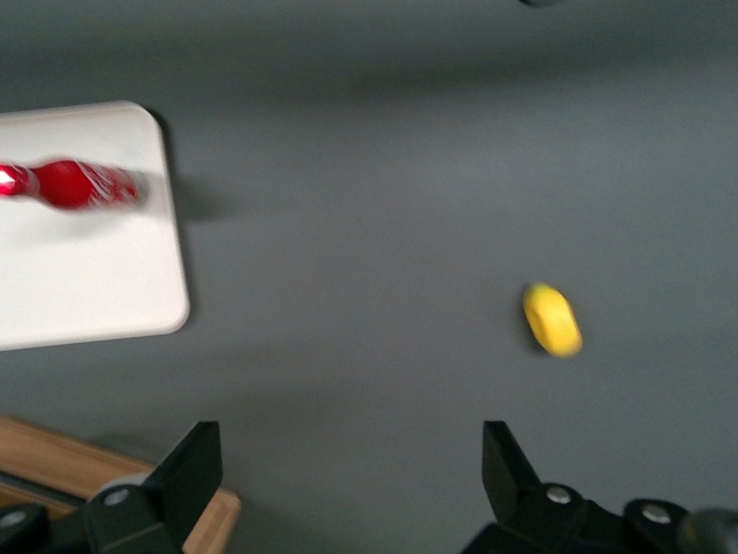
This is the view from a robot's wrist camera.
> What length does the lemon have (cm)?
About 8.9 centimetres, I think.
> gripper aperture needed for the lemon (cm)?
My estimate is 5.3 centimetres.
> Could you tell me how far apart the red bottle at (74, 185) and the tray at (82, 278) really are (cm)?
approx 17.4 centimetres
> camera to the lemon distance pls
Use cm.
It's 48.9 centimetres away.
